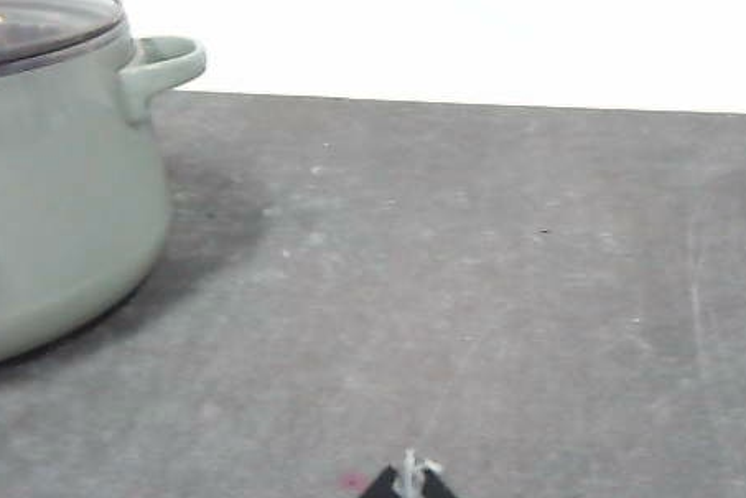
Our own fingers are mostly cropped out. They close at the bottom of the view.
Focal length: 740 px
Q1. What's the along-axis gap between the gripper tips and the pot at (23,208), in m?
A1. About 0.190 m, forward only.

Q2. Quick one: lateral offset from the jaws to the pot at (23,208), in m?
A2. Looks like 0.160 m left.

